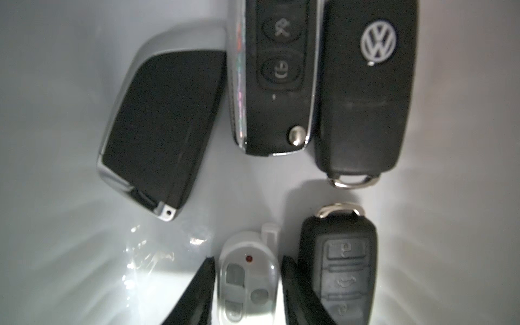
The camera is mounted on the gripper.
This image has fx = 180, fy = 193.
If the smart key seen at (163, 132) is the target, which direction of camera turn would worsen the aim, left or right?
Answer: Right
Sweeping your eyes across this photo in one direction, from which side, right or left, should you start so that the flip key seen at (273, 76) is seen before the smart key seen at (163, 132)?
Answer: Right
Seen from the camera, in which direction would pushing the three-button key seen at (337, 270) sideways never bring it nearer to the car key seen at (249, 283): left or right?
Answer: Right
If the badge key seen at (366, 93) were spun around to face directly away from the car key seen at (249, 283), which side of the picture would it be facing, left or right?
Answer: Right
